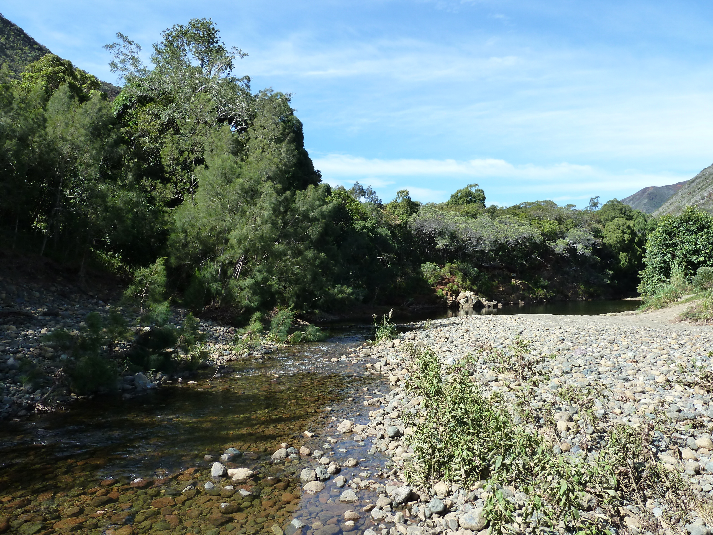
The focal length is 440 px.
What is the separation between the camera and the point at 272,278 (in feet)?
57.3

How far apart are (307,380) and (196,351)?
317cm

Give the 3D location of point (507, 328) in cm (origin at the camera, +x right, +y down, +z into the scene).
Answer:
(518, 210, 1520)

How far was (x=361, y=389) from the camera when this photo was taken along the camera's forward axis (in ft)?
30.8

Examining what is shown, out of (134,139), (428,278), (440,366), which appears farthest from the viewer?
(428,278)

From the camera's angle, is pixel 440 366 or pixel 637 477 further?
pixel 440 366

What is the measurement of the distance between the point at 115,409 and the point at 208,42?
3040 centimetres

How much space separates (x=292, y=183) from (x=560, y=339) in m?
17.3

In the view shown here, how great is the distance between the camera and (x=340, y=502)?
4.83m

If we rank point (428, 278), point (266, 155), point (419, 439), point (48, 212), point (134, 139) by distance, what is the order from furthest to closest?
1. point (428, 278)
2. point (134, 139)
3. point (266, 155)
4. point (48, 212)
5. point (419, 439)

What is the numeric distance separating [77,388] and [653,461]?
8.98 metres

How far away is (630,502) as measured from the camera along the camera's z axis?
4.12m

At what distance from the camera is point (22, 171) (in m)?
13.4

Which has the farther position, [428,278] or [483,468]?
[428,278]

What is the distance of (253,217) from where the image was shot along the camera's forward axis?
54.6 ft

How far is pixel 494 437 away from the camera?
4.90 m

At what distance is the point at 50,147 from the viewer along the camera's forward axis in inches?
555

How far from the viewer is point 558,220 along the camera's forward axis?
175 feet

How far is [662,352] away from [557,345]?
83.0 inches

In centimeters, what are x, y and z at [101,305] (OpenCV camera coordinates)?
(-812, 121, 1406)

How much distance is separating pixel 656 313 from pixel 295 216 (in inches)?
619

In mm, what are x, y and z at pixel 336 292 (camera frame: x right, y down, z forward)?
(-1005, 1251, 21734)

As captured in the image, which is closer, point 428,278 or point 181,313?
point 181,313
